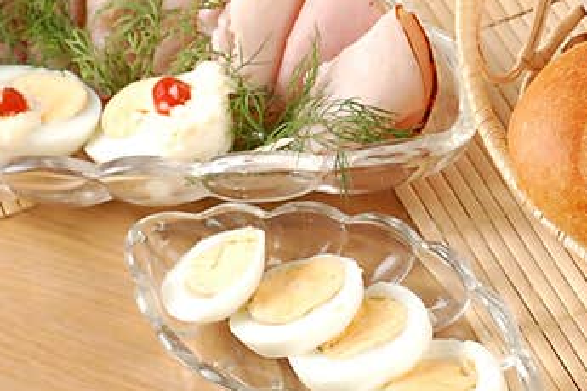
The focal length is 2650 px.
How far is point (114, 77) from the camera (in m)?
0.876
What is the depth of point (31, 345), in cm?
83.6
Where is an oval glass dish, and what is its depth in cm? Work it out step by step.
Pixel: (378, 266)
Edges: (126, 245), (541, 388)
Size in the image = √((541 - 126)² + (388 - 245)²) = 439 px
Actual size ≈ 13.8 cm
Depth = focal length × actual size / size in the image = 2650 × 13.8 / 439 = 83.3 cm
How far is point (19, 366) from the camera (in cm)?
83.1
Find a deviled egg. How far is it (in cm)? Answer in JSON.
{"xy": [9, 111], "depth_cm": 85.2}
